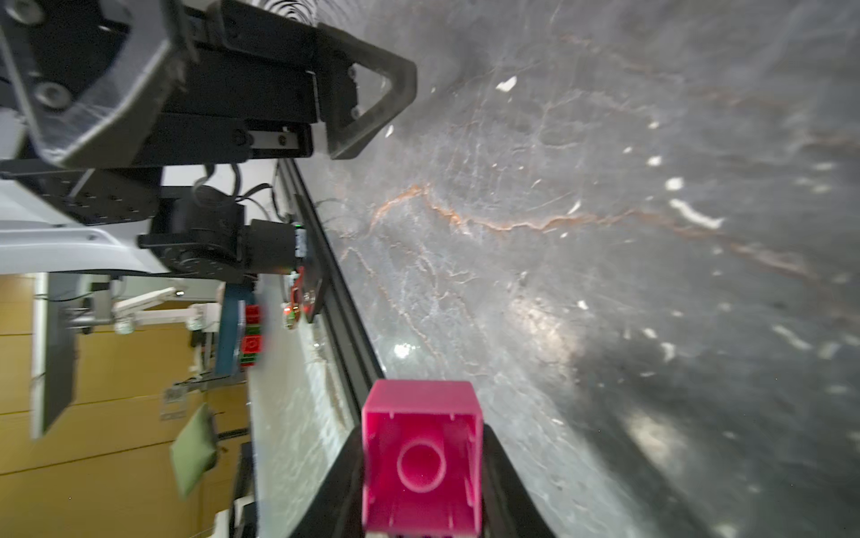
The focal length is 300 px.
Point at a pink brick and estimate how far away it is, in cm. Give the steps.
Pixel: (422, 447)
Edges: (364, 458), (482, 459)
Size in the image = √((482 − 364)² + (459 − 458)²) = 118 px
Real size ≈ 3.1 cm
Distance = focal length × real size ÷ size in the image = 300 × 3.1 ÷ 118 = 7.9 cm
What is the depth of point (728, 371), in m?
0.079
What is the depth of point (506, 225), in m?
0.141
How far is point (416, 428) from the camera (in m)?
0.082
